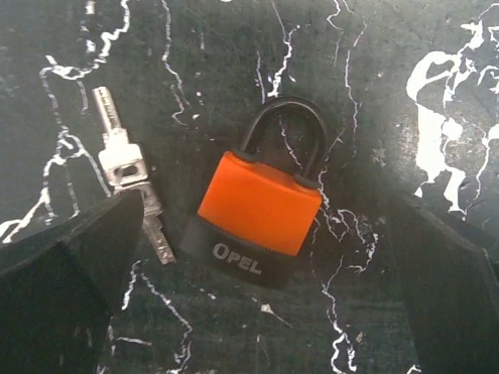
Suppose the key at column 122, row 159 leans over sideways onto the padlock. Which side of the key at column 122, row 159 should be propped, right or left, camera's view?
right
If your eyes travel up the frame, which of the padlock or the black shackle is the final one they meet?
the black shackle
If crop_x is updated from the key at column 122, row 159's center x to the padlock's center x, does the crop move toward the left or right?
right
